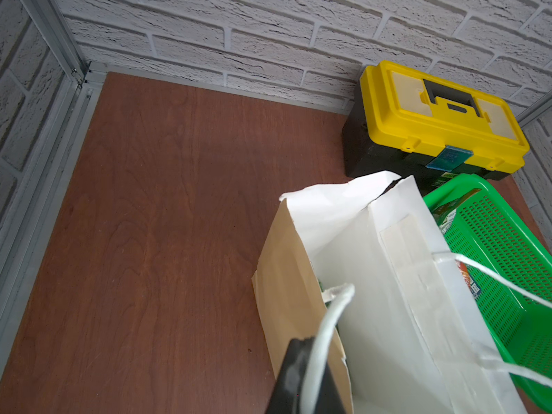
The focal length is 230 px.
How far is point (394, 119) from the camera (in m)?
0.40
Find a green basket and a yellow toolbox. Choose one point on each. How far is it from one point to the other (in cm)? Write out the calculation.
Green basket: at (542, 341), depth ≈ 46.6 cm
Yellow toolbox: at (426, 128), depth ≈ 41.4 cm
Offset across the image ≈ 46.4 cm
Depth offset = 46.6 - 41.4 = 5.2 cm
Distance = sqrt(offset across the image^2 + depth offset^2) = sqrt(46.4^2 + 5.2^2) = 46.7 cm
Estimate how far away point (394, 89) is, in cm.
41.2
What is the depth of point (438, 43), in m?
0.53
